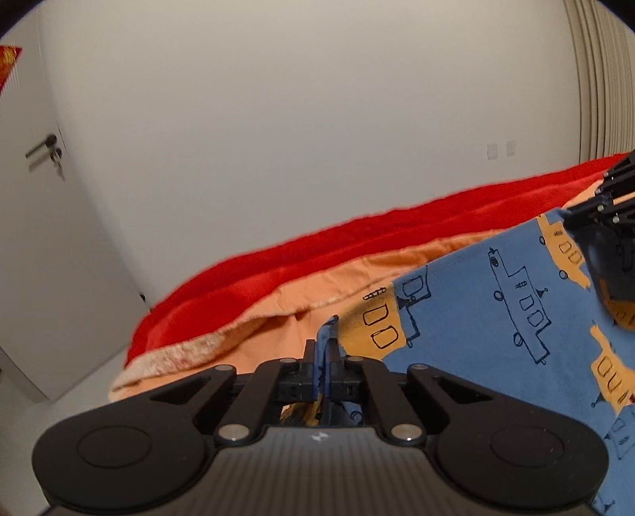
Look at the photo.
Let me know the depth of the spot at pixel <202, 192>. 1.082 m.
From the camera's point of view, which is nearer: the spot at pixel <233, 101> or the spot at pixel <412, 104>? The spot at pixel <233, 101>.
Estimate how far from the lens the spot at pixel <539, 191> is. 0.431 m.
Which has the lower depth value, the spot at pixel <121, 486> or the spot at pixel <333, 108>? The spot at pixel <121, 486>.
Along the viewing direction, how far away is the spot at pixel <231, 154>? 1.038 m.
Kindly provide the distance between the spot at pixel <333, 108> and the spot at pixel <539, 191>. 0.881 m.
